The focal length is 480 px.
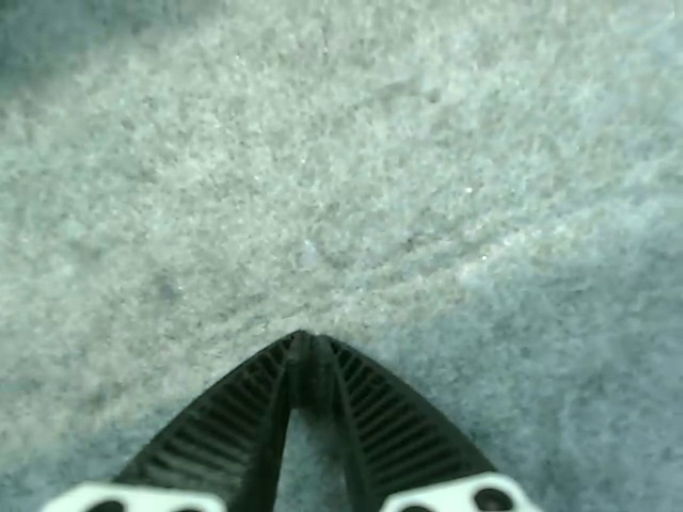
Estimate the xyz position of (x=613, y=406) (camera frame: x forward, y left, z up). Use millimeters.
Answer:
(112, -60, -35)

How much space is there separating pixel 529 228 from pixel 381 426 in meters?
0.056

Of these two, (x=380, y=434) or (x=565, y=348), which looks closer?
(x=380, y=434)

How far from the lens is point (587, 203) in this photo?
0.361 feet

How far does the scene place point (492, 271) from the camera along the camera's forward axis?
113 mm

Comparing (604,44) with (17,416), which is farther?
(17,416)

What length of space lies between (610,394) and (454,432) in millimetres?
47

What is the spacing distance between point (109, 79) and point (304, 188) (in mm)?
57

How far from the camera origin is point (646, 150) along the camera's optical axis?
108 millimetres

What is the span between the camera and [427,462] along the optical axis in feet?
0.271

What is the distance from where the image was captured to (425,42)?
0.112 m

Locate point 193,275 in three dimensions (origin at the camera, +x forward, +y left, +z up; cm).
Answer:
(12.0, 4.0, -0.5)

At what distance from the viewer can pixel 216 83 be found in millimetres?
117

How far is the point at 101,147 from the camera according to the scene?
4.78 inches

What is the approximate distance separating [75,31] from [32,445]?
0.109 m

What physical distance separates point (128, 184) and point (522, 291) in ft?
0.327

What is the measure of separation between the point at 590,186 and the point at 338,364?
0.070 m

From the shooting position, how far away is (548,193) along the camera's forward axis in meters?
0.111

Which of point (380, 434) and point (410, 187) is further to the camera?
point (410, 187)

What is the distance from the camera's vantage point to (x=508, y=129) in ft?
0.364

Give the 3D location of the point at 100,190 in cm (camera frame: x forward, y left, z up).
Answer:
(12.2, 6.4, 1.7)
